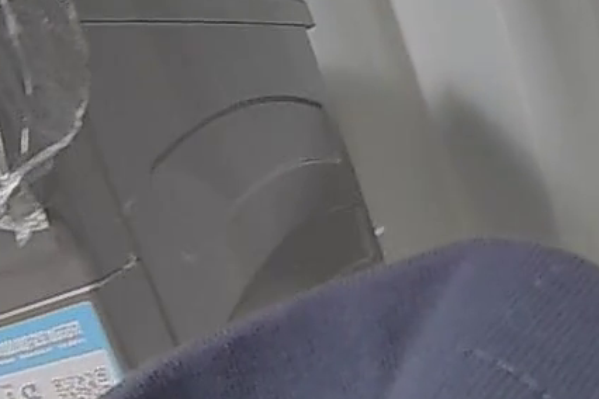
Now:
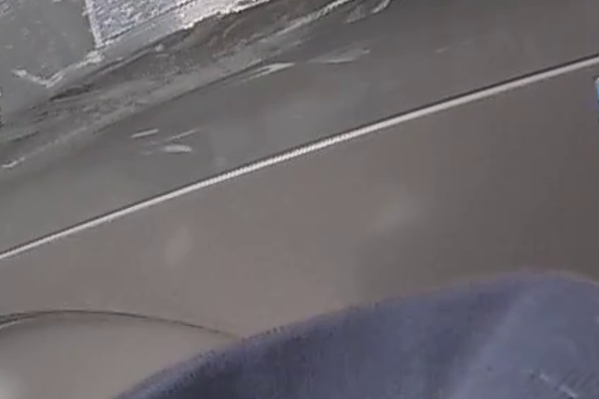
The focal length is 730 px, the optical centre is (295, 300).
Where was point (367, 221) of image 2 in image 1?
out of view
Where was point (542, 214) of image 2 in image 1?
out of view
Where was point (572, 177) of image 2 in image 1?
out of view
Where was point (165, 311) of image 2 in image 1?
out of view
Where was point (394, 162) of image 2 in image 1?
out of view
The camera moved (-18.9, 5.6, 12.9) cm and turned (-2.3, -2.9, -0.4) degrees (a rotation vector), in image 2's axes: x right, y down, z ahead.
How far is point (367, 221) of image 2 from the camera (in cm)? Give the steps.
Same point in image 1: out of view, so can't triangulate
Estimated depth ≈ 19.3 cm
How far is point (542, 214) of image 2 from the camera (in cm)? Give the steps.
Same point in image 1: out of view, so can't triangulate
Estimated depth ≈ 17.7 cm
